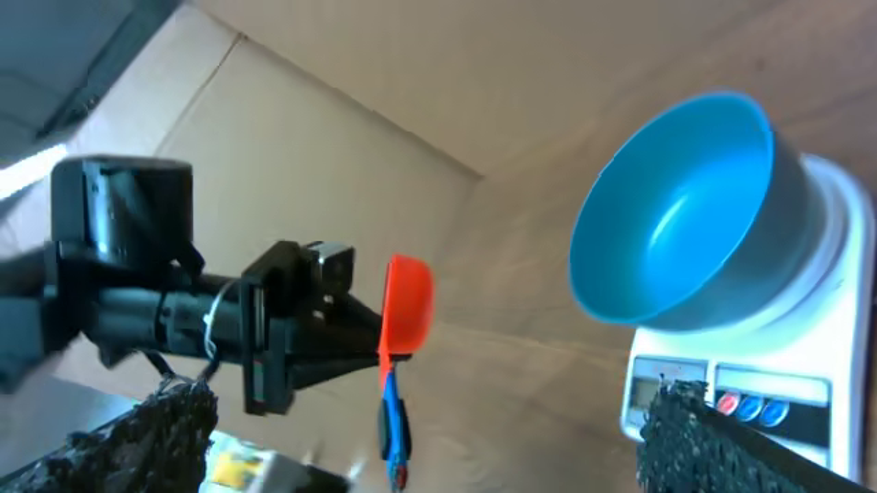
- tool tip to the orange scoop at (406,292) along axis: 149mm
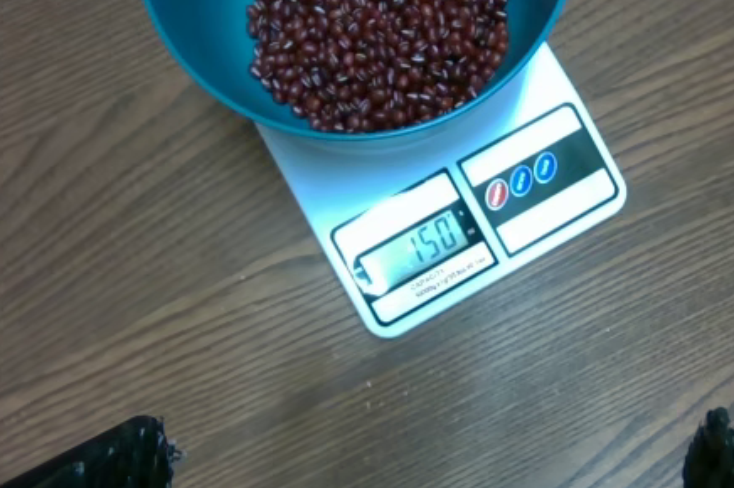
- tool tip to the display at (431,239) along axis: 181mm
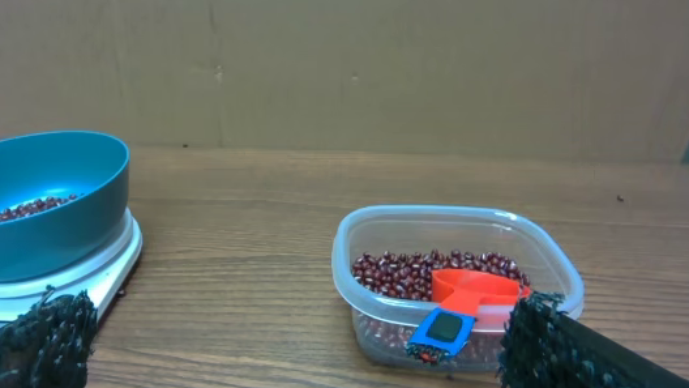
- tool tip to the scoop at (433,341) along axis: 76mm
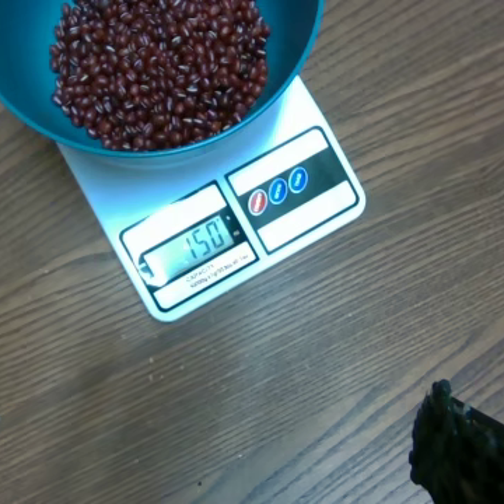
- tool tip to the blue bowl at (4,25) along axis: 185mm
